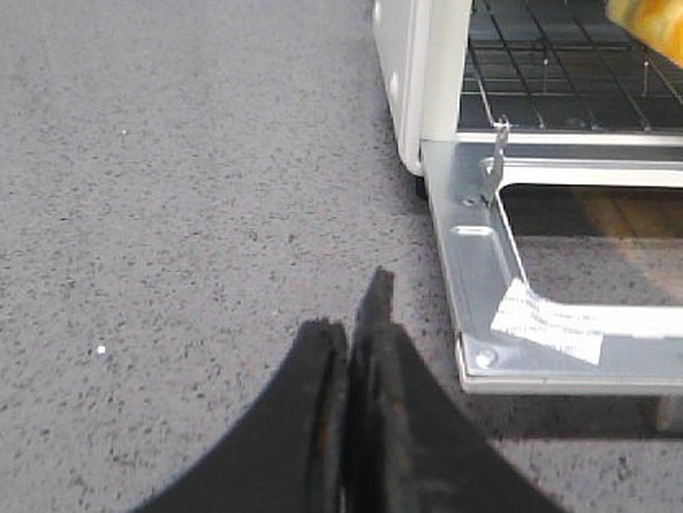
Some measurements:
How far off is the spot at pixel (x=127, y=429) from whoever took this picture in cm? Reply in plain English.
The depth is 28.9 cm.
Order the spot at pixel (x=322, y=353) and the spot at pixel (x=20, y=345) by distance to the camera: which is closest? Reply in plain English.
That would be the spot at pixel (x=322, y=353).
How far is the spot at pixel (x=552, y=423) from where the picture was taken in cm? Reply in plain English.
Approximately 29.7 cm.
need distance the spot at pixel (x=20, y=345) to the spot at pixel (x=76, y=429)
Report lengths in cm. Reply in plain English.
About 5.5 cm, straight-line.
